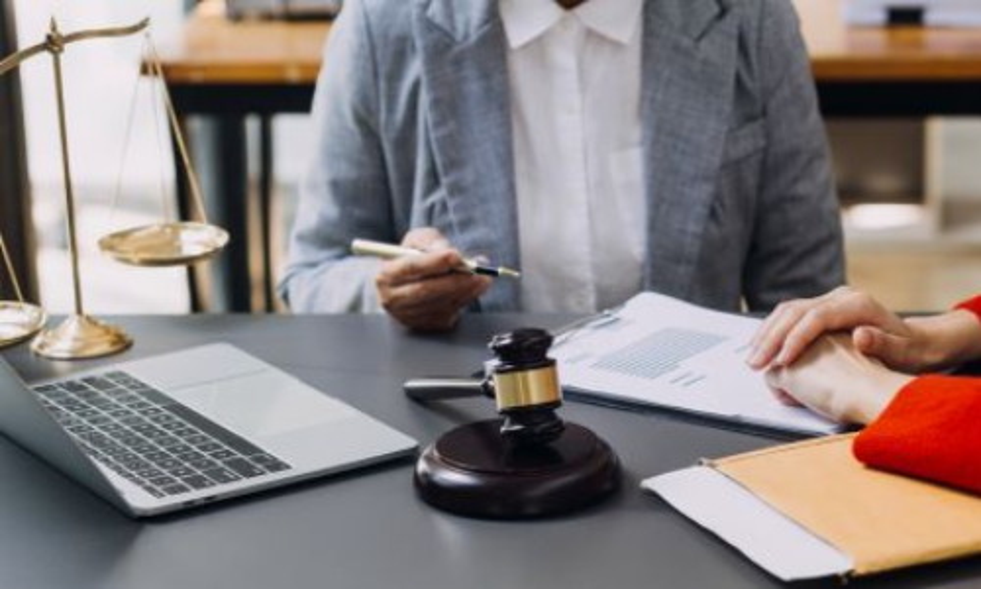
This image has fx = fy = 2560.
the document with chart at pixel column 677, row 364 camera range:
6 ft.
